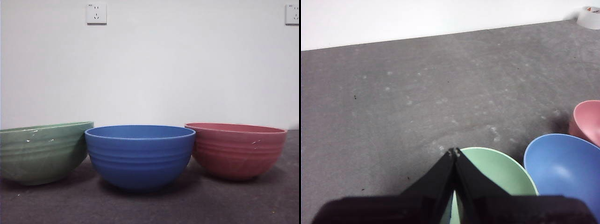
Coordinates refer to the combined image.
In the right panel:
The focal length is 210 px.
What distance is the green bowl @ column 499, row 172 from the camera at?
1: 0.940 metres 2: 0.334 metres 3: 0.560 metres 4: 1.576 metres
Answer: 2: 0.334 metres
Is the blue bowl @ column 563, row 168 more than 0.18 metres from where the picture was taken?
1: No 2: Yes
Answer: 2: Yes
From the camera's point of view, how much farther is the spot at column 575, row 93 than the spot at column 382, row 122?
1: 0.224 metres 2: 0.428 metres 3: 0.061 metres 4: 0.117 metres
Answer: 4: 0.117 metres
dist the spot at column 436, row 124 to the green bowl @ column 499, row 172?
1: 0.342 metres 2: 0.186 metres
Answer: 2: 0.186 metres
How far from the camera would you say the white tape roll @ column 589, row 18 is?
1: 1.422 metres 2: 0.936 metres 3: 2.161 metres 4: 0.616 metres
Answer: 2: 0.936 metres
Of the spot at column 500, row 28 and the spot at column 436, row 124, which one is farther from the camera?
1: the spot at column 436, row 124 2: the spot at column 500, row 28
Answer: 2: the spot at column 500, row 28
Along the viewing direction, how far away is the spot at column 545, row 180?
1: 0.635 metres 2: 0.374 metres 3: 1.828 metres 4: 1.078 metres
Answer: 2: 0.374 metres
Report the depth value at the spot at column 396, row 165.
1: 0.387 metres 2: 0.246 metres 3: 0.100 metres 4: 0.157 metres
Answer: 1: 0.387 metres
